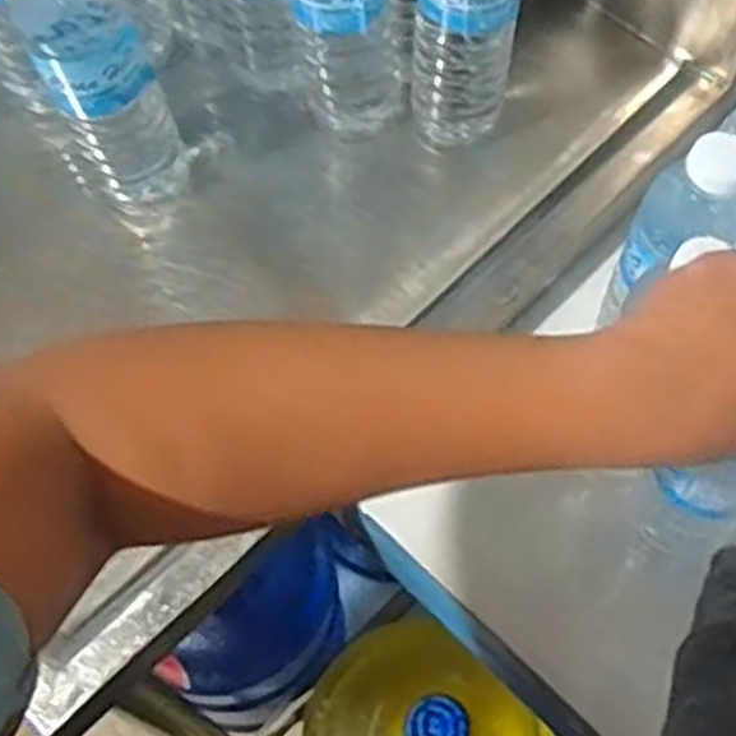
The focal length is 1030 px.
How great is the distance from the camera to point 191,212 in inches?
26.84

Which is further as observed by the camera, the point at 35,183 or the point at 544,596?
the point at 35,183

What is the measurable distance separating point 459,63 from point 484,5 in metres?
0.073

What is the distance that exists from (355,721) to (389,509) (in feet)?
1.500

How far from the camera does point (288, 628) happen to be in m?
1.098

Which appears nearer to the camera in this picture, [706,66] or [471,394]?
[471,394]

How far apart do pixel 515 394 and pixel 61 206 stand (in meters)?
0.442

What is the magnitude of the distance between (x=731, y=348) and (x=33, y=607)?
256mm

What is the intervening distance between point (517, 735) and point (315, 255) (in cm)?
56.7

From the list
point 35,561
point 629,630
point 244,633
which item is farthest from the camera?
point 244,633

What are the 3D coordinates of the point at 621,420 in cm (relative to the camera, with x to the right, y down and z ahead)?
(9.0, 1.9, 36.0)

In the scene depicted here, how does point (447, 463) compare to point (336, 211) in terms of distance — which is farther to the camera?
point (336, 211)

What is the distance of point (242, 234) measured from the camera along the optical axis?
676mm

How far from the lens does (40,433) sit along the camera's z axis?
0.325m

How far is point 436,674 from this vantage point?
3.243 feet

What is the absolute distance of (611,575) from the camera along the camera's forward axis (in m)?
0.611

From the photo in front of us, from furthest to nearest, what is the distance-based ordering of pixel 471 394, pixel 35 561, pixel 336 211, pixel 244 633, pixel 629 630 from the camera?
1. pixel 244 633
2. pixel 336 211
3. pixel 629 630
4. pixel 471 394
5. pixel 35 561

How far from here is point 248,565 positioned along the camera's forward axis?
58.5cm

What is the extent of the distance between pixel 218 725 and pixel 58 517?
3.178ft

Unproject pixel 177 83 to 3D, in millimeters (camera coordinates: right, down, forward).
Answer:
(-140, -211, 772)

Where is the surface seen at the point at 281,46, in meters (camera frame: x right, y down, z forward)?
(-0.057, -0.215, 0.692)

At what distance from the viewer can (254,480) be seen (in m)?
0.348

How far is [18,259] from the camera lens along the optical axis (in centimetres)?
69.5
